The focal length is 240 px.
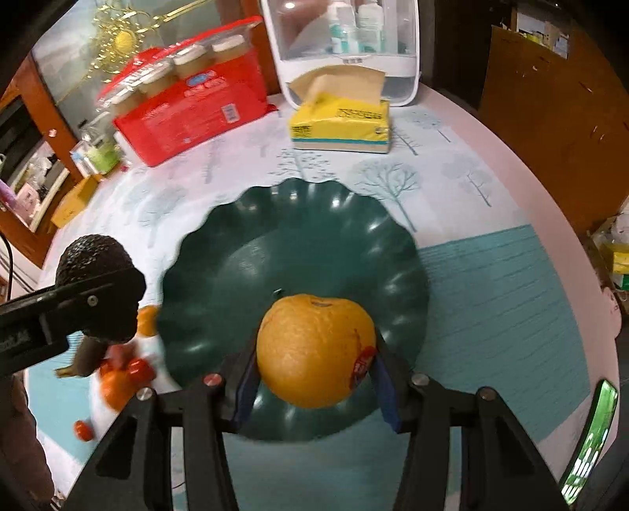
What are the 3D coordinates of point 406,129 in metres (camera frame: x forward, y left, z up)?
(0.317, -0.146, 0.226)

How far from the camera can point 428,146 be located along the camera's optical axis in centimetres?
29.1

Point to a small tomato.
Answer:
[83,430]

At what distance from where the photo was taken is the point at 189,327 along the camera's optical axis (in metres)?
0.194

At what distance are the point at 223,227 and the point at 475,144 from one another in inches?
15.57

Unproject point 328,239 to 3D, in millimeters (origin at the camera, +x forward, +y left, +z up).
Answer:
(224, -12, 29)

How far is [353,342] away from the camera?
0.282 feet

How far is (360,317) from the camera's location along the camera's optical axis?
0.310 ft

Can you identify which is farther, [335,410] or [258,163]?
[258,163]

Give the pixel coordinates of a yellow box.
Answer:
(74, 200)

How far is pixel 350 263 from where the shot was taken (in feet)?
0.680

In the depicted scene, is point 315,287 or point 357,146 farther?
point 357,146

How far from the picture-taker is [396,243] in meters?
0.193

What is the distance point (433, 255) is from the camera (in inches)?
8.25

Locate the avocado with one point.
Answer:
[94,256]

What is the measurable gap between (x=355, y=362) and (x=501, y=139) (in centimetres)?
209.3

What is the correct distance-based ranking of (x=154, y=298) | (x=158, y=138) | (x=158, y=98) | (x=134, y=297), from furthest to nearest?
(x=158, y=138) → (x=158, y=98) → (x=154, y=298) → (x=134, y=297)

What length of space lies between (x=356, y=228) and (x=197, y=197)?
231mm

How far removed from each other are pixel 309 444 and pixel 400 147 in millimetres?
363

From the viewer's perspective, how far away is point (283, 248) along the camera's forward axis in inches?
8.94

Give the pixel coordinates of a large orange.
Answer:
(314, 349)
